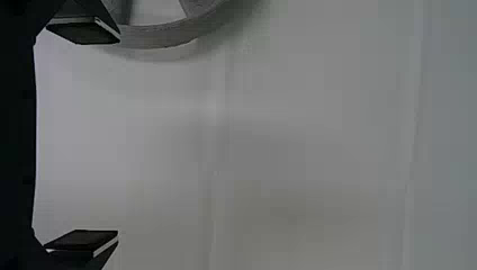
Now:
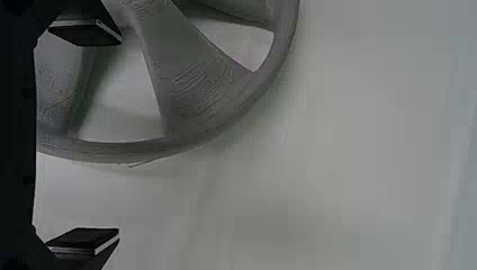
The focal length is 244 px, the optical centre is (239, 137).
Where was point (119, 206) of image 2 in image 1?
[170, 87]
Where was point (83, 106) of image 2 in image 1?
[126, 17]
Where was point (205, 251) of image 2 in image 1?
[239, 111]
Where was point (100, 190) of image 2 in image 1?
[153, 78]
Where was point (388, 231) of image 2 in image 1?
[373, 78]
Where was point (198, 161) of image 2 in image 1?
[218, 46]
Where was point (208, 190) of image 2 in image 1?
[231, 66]
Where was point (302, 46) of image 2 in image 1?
out of view
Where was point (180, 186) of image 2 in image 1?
[210, 66]
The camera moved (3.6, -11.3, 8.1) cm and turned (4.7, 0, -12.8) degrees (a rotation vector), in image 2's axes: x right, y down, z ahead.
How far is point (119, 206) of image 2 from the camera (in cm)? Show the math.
Match in image 1: (170, 87)
Lens distortion: small
Without the rotation = (170, 87) rotated by (-4.7, 0, 12.8) degrees = (181, 94)
Disparity in y = 94 - 206 = -112 px
Pixels from centre = 94 - 137 = -43 px
Depth = (focal length × move down - pixels from centre × move ahead) / disparity = (244 × (-11.3) - (-43) × 8.1) / (-112) = (-2757.2 - (-348.3)) / (-112) = -2408.9 / (-112) = 21.5 cm
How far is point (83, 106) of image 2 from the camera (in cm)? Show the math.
Match in image 1: (126, 17)
Lens distortion: small
Without the rotation = (126, 17) rotated by (-4.7, 0, 12.8) degrees = (157, 20)
Disparity in y = 20 - 106 = -86 px
Pixels from centre = 20 - 137 = -117 px
Depth = (focal length × move down - pixels from centre × move ahead) / disparity = (244 × (-11.3) - (-117) × 8.1) / (-86) = (-2757.2 - (-947.7)) / (-86) = -1809.5 / (-86) = 21.0 cm
